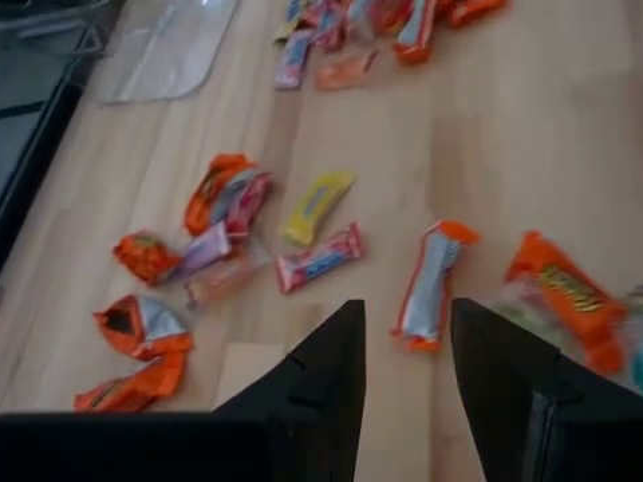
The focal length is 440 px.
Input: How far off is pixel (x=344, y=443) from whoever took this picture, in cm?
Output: About 7.4 centimeters.
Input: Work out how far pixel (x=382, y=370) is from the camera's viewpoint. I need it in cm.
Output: About 24.6 centimeters.
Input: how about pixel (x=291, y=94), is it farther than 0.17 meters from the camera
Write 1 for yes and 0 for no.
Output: 1
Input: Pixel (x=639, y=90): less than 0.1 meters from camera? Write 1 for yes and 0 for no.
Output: 0
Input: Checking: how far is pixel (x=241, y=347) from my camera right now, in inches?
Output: About 11.3 inches.
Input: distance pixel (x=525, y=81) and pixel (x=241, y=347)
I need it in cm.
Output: About 26.7 centimeters.
